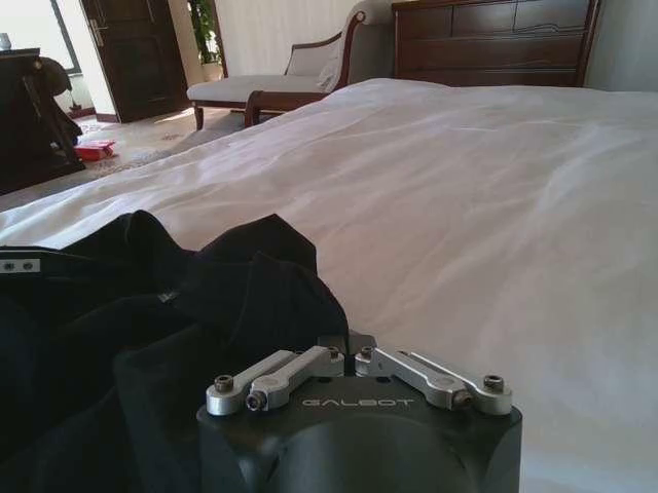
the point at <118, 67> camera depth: 406.8 centimeters.
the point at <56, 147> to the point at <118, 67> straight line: 159.6 centimeters.
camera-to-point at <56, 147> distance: 292.6 centimeters.
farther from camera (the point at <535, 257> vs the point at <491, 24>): The point at <491, 24>.
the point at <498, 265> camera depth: 34.9 centimeters.
